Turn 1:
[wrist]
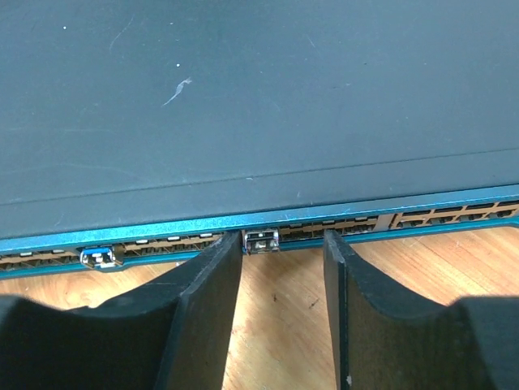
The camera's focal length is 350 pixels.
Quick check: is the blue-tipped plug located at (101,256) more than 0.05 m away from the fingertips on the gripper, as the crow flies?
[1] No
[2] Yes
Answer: 2
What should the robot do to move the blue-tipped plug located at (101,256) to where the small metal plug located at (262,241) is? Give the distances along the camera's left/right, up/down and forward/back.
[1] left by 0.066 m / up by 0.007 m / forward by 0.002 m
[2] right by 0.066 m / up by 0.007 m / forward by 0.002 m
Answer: 2
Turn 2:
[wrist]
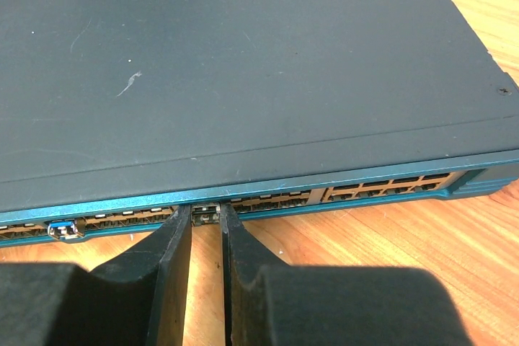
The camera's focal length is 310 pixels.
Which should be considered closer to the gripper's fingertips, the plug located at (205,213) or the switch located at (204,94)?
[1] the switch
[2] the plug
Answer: 2
